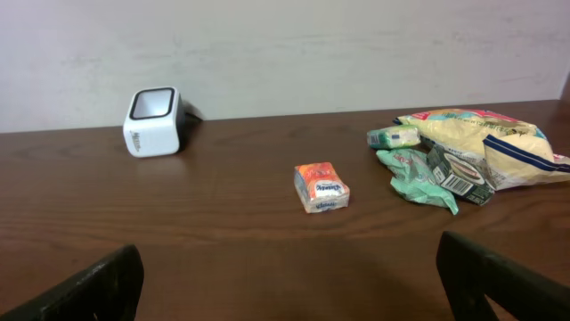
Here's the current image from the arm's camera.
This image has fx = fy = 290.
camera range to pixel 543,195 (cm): 35.3
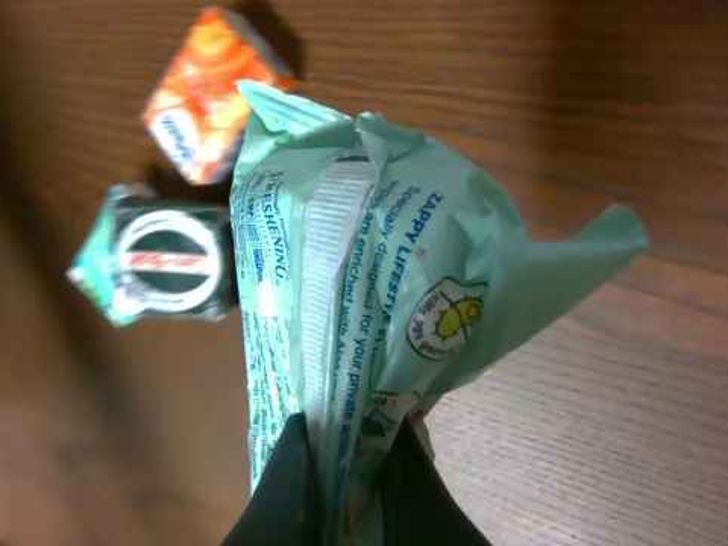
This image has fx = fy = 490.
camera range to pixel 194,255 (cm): 25.4
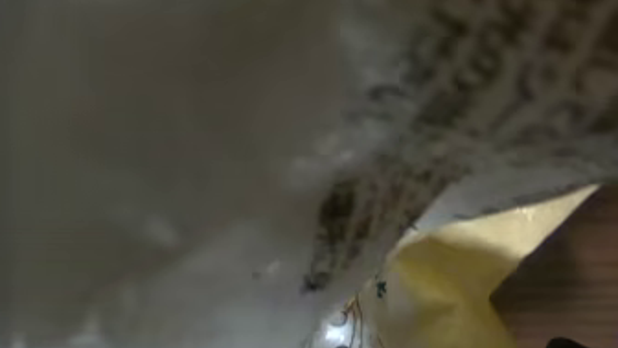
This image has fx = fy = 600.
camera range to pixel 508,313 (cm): 12.7
